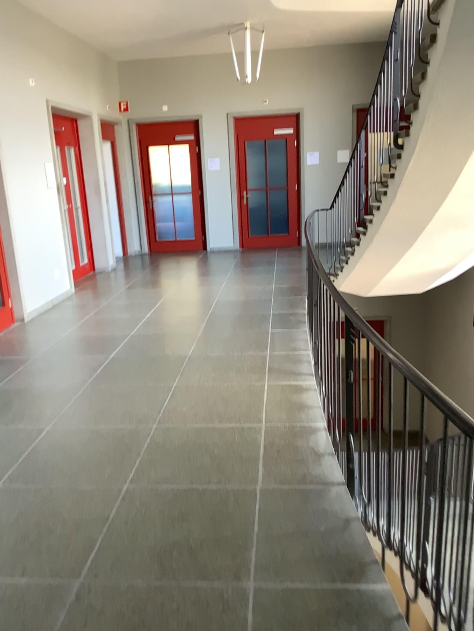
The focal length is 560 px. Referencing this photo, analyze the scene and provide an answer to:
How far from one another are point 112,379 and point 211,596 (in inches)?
95.1

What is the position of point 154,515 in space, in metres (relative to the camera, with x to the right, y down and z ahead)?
(-0.38, 0.93, 2.60)

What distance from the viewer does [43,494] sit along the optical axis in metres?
2.80

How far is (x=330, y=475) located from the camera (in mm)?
2906

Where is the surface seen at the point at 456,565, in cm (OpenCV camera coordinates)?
(86, 98, 220)

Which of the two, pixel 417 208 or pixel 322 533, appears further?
pixel 417 208

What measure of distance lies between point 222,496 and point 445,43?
274 cm

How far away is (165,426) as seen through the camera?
351 centimetres

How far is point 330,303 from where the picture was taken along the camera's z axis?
3.40 meters

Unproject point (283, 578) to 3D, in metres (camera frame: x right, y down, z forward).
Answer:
(0.18, 1.03, 2.19)

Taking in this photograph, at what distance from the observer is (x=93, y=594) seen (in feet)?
7.04

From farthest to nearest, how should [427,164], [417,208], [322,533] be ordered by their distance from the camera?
[417,208]
[427,164]
[322,533]

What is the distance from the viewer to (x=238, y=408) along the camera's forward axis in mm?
3750

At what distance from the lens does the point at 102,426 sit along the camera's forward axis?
11.6ft

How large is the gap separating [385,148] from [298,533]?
10.6 feet

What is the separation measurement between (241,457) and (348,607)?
3.84 feet

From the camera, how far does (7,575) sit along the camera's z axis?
227cm

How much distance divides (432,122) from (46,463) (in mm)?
3233

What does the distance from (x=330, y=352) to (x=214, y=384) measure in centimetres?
115

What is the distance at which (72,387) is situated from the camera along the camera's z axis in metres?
4.17

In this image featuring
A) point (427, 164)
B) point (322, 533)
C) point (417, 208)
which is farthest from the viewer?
point (417, 208)
